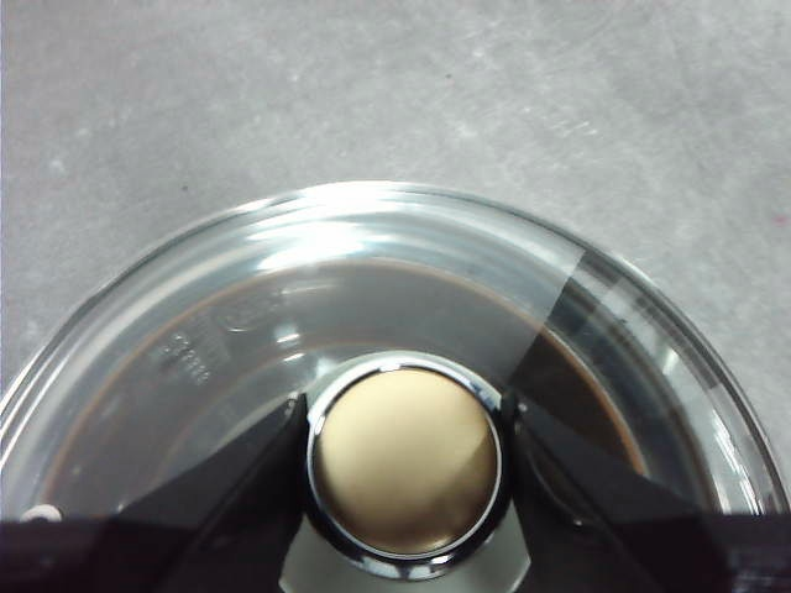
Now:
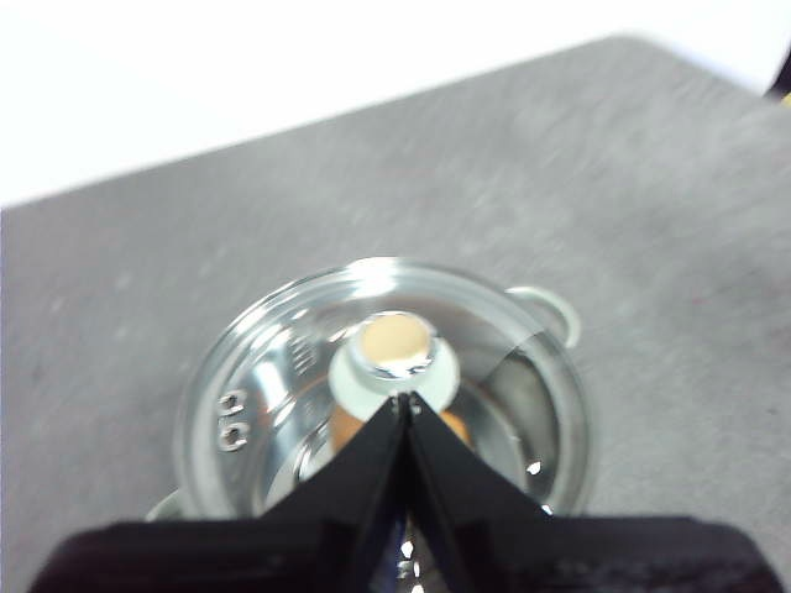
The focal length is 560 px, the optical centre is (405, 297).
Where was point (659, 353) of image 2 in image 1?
[732, 301]
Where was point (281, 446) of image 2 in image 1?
hidden
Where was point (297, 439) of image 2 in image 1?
hidden
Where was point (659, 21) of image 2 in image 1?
out of view
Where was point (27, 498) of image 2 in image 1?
out of view
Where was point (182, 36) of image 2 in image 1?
out of view
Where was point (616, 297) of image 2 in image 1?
[672, 211]
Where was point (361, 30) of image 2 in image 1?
out of view
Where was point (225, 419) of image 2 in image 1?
hidden
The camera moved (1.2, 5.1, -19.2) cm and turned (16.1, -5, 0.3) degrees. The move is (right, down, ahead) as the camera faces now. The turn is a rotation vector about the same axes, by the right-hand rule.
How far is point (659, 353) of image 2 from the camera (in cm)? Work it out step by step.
Match in image 1: (732, 301)
Lens distortion: small
With the camera's turn undone = (732, 301) rotated by (-16.1, 5, -0.3) degrees = (818, 466)
Disparity in x = 818 - 659 = 159 px
Pixels from centre = 818 - 405 = 413 px
Depth = (focal length * move right - pixels from centre * move ahead) / disparity = (560 * 1.2 - 413 * (-19.2)) / 159 = (672 - (-7929.6)) / 159 = 8601.6 / 159 = 54.1 cm
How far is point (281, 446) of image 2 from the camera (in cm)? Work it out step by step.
Match in image 1: hidden, so can't triangulate
Estimated depth ≈ 38.8 cm
